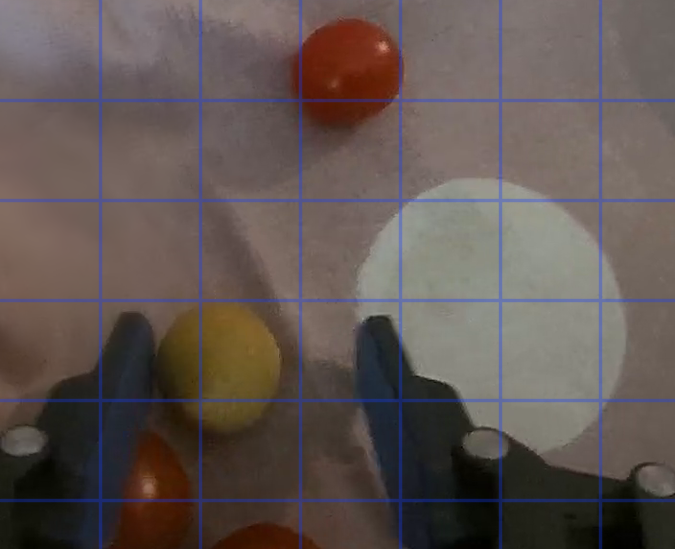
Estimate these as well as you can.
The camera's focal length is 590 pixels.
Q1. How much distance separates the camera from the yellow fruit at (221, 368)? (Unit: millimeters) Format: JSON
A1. {"answer_mm": 113}

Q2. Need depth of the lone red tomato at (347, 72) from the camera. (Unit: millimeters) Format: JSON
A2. {"answer_mm": 141}

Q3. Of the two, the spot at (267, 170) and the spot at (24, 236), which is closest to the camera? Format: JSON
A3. {"answer": "spot at (24, 236)"}

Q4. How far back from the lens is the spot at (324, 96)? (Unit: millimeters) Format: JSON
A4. {"answer_mm": 143}

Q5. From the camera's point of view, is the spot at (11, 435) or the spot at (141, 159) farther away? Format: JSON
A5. {"answer": "spot at (141, 159)"}

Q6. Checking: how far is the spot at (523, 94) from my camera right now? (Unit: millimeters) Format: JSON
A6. {"answer_mm": 160}

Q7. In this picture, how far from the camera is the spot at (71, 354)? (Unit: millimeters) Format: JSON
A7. {"answer_mm": 126}

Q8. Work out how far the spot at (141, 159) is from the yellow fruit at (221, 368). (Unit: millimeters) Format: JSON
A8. {"answer_mm": 59}

